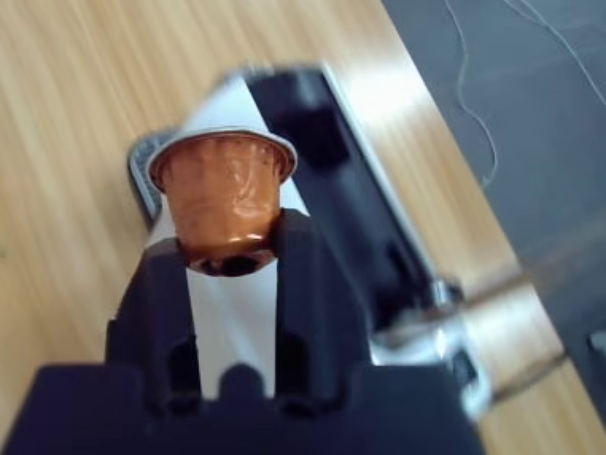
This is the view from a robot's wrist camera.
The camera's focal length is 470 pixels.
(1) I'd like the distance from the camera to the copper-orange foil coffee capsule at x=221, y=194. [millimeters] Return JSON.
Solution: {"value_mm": 111}
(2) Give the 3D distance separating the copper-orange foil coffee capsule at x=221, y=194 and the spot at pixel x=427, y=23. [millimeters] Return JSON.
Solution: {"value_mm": 2076}
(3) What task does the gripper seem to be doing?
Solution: Picking up or moving a coffee capsule
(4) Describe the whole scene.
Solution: A dark gripper holds a shiny copper-orange capsule between its two fingers. Below it, a blurry black, white and silver object sits on a light wood-grain surface. In the upper right, thin pale cables lie on a dark gray floor.
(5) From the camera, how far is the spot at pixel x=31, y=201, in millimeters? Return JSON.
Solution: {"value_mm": 369}
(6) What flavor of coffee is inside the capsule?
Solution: Can't tell from the photo
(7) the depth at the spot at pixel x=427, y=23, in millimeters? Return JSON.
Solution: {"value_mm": 1968}
